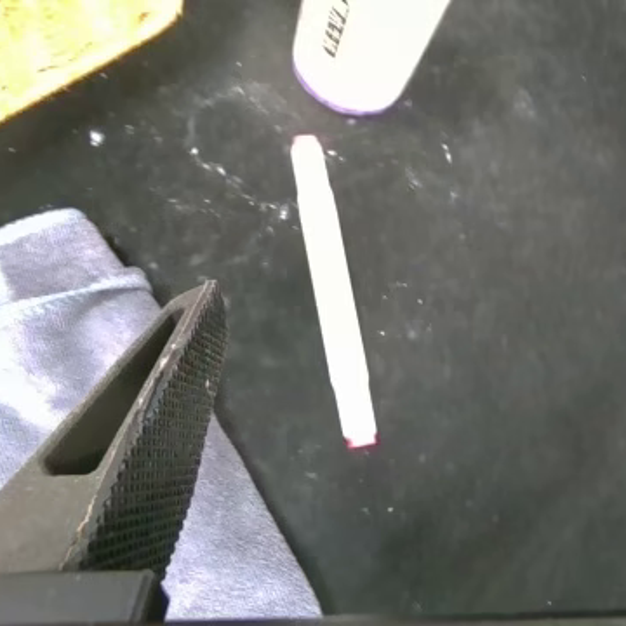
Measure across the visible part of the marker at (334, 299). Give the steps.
Physical size ≈ 15.7 cm
Edge pixels: (304, 136), (362, 446)
Apparent size = √((362 − 304)² + (446 − 136)²) = 315 px
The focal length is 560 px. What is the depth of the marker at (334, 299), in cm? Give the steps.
Distance = focal length × physical size ÷ apparent size = 560 × 15.7 ÷ 315 = 27.9 cm
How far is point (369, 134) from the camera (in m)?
0.30
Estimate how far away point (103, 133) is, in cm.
26.1
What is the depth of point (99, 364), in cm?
21.3
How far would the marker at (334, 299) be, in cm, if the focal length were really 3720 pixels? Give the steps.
Distance = focal length × physical size ÷ apparent size = 3720 × 15.7 ÷ 315 = 185.4 cm
